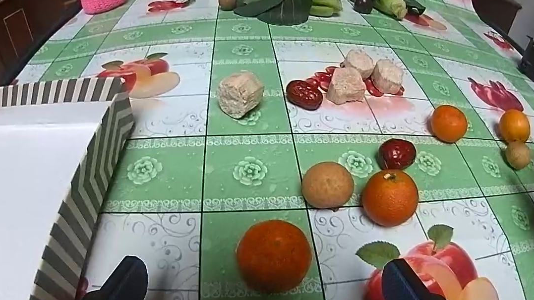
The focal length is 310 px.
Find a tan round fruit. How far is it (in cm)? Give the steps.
Position in the image: (327, 185)
Endpoints: (301, 185), (354, 185)
Size in the image = 354 − 301 = 53 px
Actual size ≈ 2.9 cm
Distance from the camera = focal length × actual size / size in the image = 310 × 2.9 / 53 = 17.0 cm
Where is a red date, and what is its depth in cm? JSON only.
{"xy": [304, 94], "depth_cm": 21.5}
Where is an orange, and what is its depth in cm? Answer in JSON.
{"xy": [274, 256], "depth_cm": 12.3}
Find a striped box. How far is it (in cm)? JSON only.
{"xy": [89, 180], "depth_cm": 13.7}
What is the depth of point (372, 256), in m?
0.151
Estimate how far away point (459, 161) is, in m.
0.201
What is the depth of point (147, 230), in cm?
15.6
